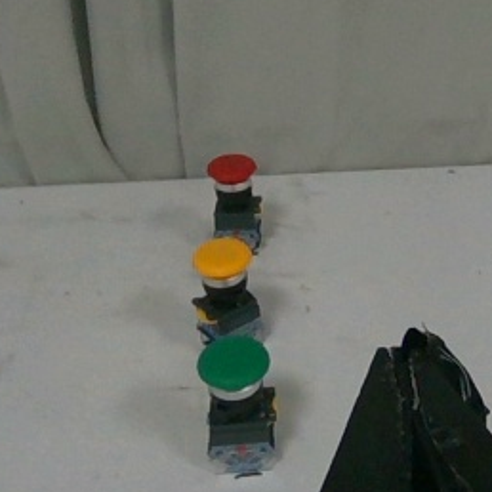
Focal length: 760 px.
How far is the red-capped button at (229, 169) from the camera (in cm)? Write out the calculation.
Actual size ≈ 3.6 cm
Edges: (208, 175), (254, 163)
Size in the image = √((254 - 208)² + (175 - 163)²) = 48 px
Distance from the camera = focal length × actual size / size in the image = 760 × 3.6 / 48 = 57.0 cm
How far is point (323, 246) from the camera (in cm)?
62.0
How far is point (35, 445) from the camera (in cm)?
45.7
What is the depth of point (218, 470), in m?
0.432
